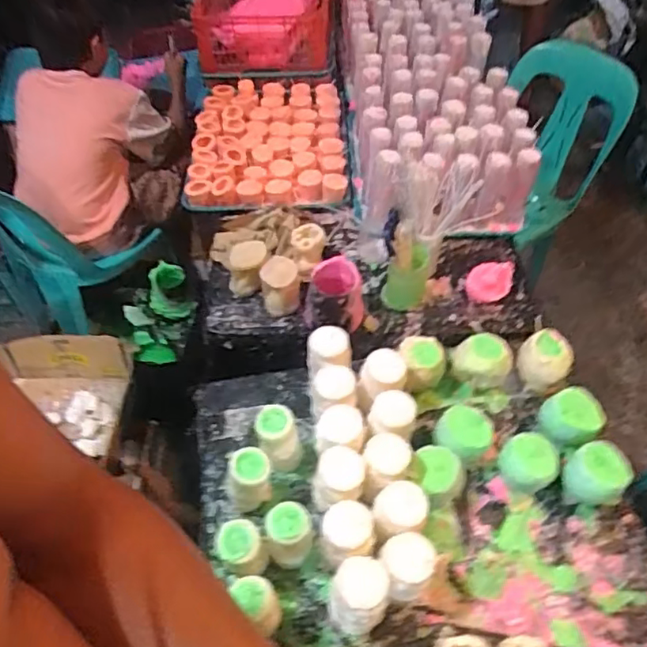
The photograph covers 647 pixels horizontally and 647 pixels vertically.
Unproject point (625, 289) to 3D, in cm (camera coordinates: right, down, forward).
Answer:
(99.2, -11.1, 192.7)

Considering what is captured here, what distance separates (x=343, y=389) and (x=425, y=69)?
0.790 metres

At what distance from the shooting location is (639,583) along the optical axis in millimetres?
739

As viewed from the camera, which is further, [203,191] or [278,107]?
[278,107]

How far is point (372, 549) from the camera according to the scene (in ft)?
2.213

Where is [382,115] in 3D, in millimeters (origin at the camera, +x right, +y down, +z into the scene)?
(114, -404, 1136)

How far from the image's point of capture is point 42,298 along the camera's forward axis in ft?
5.129

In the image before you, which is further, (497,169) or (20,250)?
(20,250)

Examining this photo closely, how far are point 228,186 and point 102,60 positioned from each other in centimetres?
58.3

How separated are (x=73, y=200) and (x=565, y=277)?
1560 mm

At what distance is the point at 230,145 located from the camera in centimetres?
121.3

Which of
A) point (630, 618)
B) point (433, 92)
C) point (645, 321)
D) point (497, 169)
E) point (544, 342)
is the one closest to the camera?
point (630, 618)

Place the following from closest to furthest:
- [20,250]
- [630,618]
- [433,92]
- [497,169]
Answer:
[630,618], [497,169], [433,92], [20,250]

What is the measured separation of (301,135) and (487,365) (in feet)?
2.172

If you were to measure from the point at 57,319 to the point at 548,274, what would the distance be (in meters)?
1.571

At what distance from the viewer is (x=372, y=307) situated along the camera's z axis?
103.4 cm

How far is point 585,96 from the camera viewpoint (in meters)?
1.605

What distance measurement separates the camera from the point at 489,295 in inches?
40.13

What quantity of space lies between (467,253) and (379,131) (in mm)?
283

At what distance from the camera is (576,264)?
204.0 centimetres

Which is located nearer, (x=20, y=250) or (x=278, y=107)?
(x=278, y=107)

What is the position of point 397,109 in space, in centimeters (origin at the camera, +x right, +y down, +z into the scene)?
(14.4, -41.8, 114.4)

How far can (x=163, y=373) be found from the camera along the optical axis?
4.296ft
